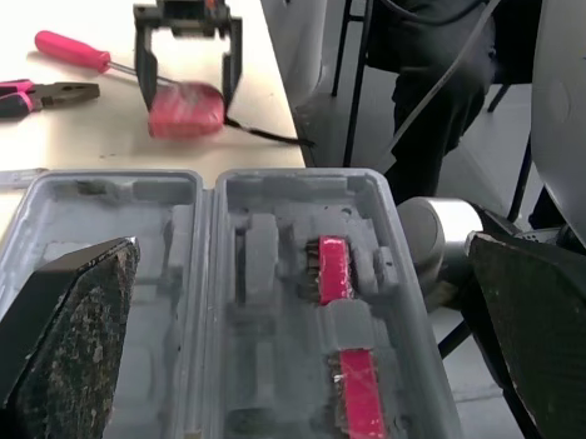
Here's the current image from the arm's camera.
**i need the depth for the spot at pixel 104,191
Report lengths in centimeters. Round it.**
33

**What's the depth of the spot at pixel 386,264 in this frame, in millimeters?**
302

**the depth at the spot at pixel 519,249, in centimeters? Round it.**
9

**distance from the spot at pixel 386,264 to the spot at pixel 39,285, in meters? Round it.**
0.25

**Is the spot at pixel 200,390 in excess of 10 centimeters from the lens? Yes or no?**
yes

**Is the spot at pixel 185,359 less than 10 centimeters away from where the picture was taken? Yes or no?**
no

